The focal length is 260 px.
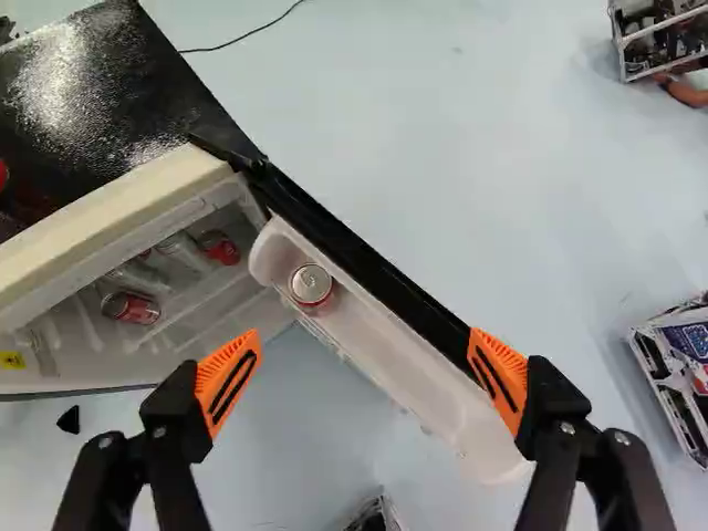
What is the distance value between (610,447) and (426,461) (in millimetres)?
976

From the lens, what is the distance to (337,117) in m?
1.386

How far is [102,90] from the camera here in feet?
1.021

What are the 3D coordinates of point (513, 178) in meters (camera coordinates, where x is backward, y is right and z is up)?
(-1.315, 0.747, 0.488)

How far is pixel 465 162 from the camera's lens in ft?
4.369

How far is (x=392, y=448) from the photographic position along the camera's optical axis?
0.895 meters

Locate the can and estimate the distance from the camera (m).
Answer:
[311, 287], 0.327 m

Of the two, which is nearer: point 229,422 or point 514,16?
point 229,422

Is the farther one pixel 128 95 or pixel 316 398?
pixel 316 398

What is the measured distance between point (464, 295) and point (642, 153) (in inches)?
54.75

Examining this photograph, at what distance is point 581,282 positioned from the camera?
1.152 meters

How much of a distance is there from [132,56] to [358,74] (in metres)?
1.482

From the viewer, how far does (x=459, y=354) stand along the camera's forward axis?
0.243 metres

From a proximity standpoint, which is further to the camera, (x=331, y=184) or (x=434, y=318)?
(x=331, y=184)

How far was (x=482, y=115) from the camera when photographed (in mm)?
1445

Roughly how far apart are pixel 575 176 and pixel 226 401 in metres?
1.762

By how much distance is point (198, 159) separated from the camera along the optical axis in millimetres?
286

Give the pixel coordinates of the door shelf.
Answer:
[444, 409]

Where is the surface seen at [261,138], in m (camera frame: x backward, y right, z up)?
(-1.310, -0.509, 0.683)
